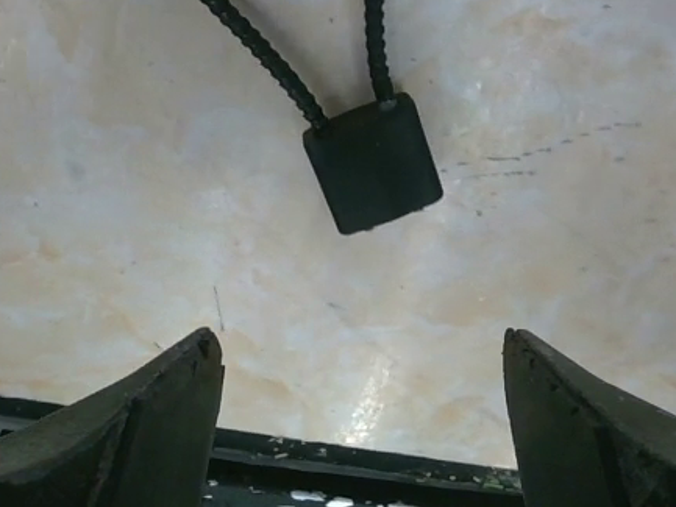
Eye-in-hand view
| point (x=153, y=331) depth value | 22.0 cm. |
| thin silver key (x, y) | Not in the image. |
| black tag in view | Yes. |
| distance camera to point (x=612, y=264) | 21.7 cm. |
